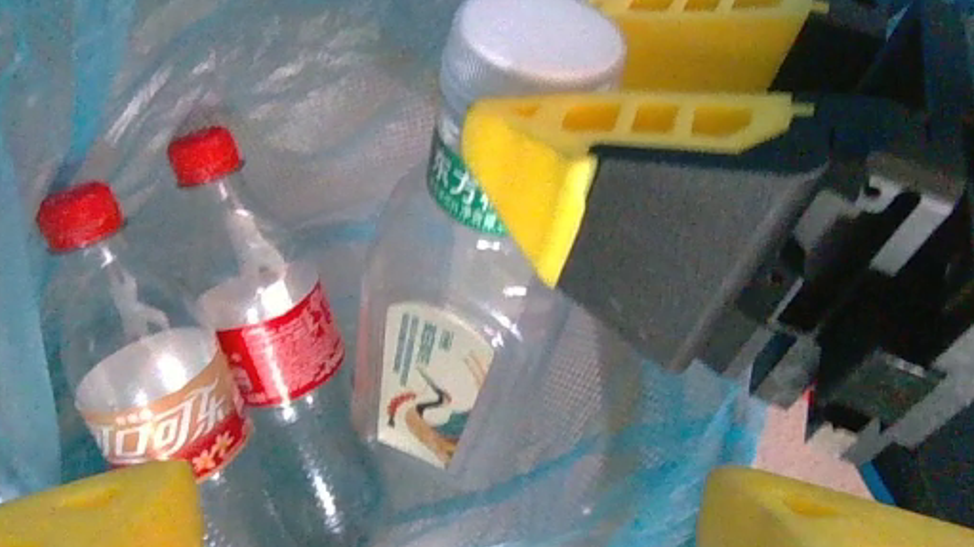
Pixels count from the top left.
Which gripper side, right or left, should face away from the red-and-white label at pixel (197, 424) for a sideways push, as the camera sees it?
Right
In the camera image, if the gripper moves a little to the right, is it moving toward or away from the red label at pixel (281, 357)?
Away from
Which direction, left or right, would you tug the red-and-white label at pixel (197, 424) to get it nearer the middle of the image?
Right
